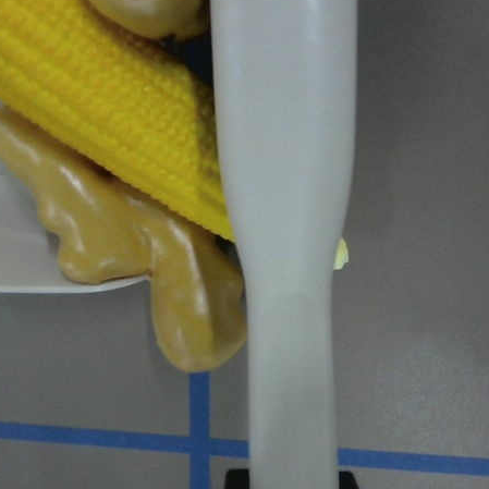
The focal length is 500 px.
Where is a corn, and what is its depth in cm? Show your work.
Pixel: (20, 31)
Edges: (46, 129), (115, 27)
Size in pixels = sqrt((115 - 46)^2 + (129 - 27)^2) = 123 px
Actual size ≈ 4.2 cm
Distance = focal length * actual size / size in pixels = 500 * 4.2 / 123 = 17.1 cm
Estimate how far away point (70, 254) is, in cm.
19.1
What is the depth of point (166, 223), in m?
0.19
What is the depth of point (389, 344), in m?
0.23
